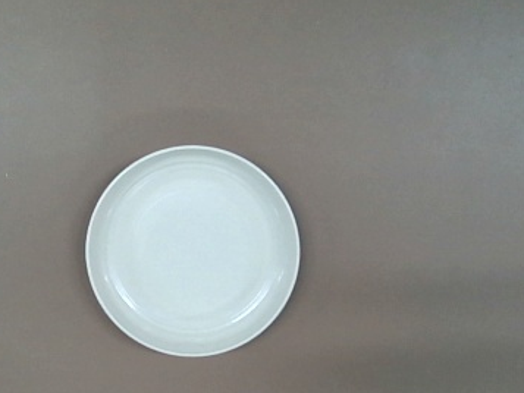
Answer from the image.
**distance camera the beige plate
Measure in centimeters. Tell me briefly.**
54.7 cm, roughly.

**Across, is the beige plate bigger than 30 cm?**
No.

